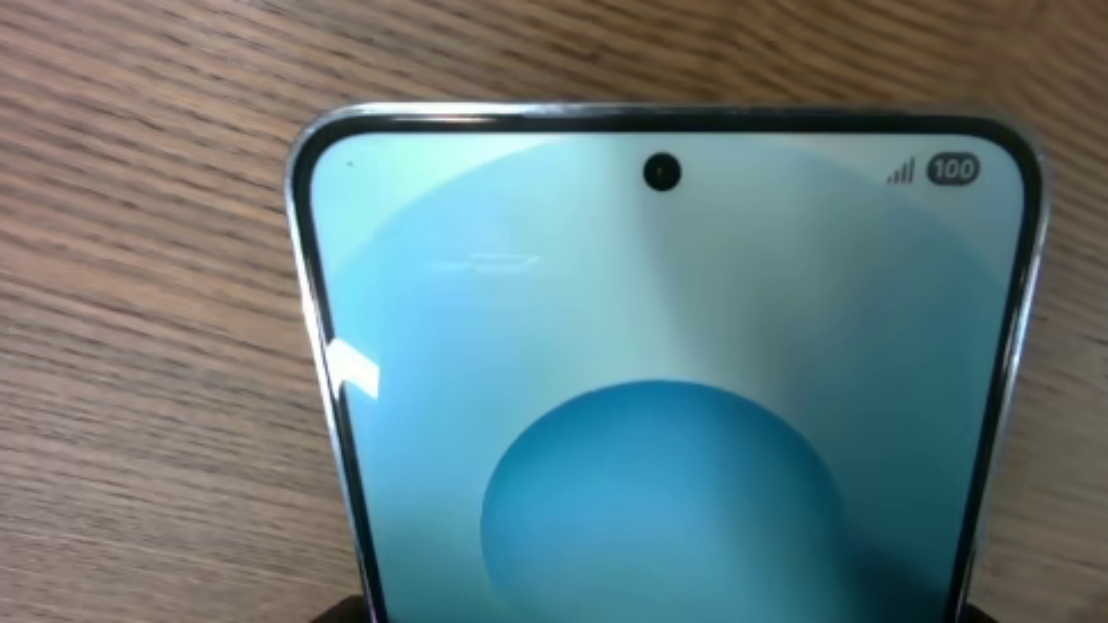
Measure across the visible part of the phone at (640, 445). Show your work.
Real size ≈ 6.9 cm
Endpoints: (335, 445), (993, 445)
Size in the image = 993 - 335 = 658 px
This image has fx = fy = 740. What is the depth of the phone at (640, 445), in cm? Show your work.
Distance = focal length · real size / size in the image = 740 · 6.9 / 658 = 7.8 cm
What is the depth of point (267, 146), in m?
0.097
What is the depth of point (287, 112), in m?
0.096
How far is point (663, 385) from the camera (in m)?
0.075
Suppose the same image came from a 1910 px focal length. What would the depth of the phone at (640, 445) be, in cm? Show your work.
Distance = focal length · real size / size in the image = 1910 · 6.9 / 658 = 20.0 cm
